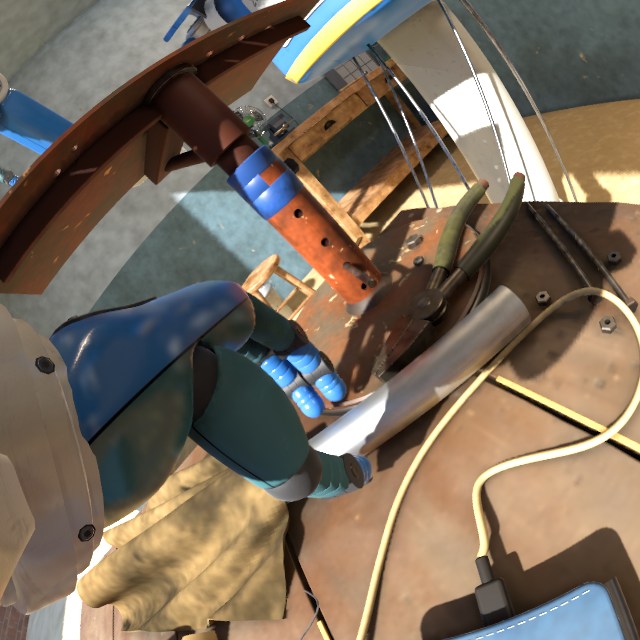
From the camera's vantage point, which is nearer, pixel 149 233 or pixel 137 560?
pixel 137 560

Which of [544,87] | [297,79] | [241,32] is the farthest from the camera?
[544,87]

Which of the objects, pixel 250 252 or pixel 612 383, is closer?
pixel 612 383

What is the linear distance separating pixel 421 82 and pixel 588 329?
2.000 ft

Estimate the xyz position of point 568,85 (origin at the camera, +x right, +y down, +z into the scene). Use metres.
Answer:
(1.583, -1.494, 1.299)

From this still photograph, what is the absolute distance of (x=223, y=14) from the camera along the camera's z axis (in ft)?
1.28

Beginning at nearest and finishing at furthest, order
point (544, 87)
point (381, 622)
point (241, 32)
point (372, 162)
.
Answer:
point (381, 622) < point (241, 32) < point (544, 87) < point (372, 162)

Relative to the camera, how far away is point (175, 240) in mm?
2152

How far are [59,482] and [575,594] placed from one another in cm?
12.8

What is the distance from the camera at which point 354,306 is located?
259mm

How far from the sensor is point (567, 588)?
6.3 centimetres

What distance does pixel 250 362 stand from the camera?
0.302 feet

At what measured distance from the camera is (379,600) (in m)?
0.11

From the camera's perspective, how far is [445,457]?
0.459ft

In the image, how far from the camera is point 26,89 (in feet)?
4.43

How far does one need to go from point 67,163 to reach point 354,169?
2.69m

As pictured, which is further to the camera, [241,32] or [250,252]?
[250,252]

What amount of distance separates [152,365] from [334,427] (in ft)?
0.41

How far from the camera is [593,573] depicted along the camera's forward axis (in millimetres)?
60

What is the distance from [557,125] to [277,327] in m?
2.31

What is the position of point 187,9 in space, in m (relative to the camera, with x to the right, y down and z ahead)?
(-0.234, -0.549, 0.366)

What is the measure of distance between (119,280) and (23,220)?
7.550 feet

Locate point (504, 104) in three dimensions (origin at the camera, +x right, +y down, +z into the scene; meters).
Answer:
(0.346, -0.404, 0.460)
